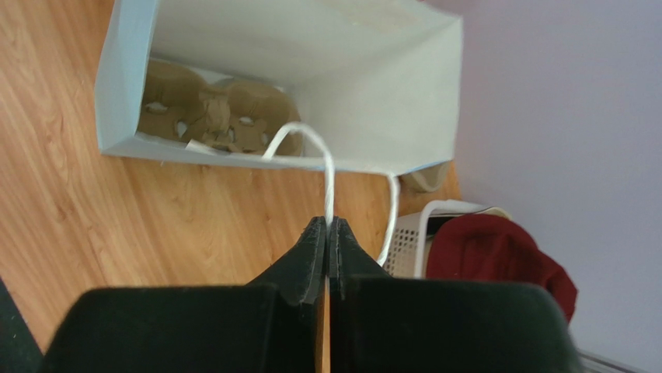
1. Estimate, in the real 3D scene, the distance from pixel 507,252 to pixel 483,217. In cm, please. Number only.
7.1
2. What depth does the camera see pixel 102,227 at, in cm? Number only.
34.3
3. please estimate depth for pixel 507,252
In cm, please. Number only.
49.5
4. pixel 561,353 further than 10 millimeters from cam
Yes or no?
Yes.
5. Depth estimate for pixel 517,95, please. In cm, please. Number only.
57.3
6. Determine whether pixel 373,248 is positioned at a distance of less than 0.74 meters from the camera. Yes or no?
Yes.
